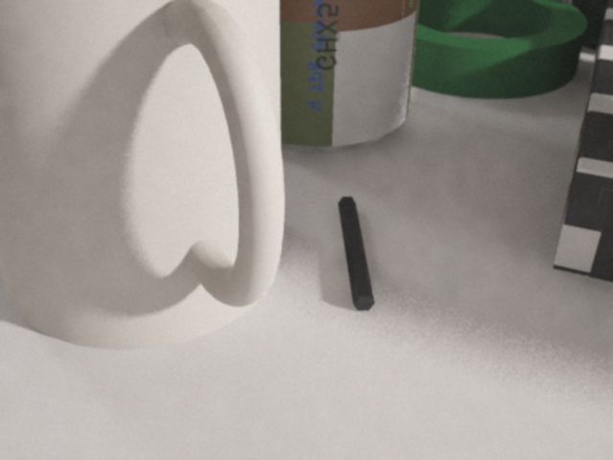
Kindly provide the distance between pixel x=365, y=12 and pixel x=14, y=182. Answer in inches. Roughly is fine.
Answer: 6
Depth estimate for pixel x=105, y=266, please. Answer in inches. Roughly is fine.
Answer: 8
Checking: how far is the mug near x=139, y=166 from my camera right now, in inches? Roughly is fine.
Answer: 7
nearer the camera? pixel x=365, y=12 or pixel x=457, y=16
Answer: pixel x=365, y=12
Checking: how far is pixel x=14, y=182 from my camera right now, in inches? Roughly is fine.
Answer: 7
